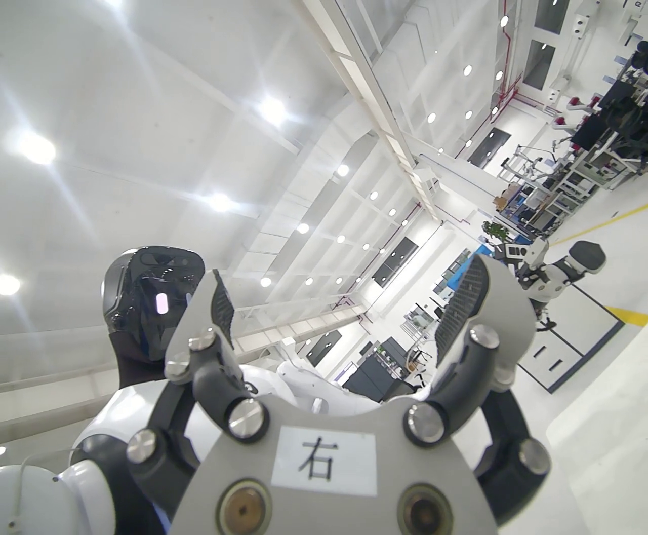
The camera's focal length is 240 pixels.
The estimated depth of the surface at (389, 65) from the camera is 381 cm.
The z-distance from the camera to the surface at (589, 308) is 176 cm.
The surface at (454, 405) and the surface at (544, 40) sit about 907 cm from each other.
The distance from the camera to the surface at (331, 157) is 410 cm.
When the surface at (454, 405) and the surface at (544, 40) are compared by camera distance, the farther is the surface at (544, 40).
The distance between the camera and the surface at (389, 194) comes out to 661 cm.
